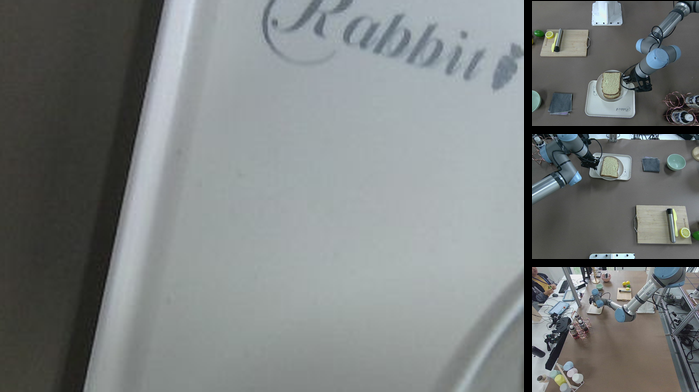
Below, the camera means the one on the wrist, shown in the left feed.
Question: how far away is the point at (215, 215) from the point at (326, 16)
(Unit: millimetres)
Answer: 72 mm.

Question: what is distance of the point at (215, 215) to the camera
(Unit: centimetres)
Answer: 23.0 cm.

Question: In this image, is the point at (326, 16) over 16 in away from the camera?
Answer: No.

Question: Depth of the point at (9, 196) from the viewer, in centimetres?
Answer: 21.8 cm.

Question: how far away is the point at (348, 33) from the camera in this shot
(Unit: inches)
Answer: 9.6 in.

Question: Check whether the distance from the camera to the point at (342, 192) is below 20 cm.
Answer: No.

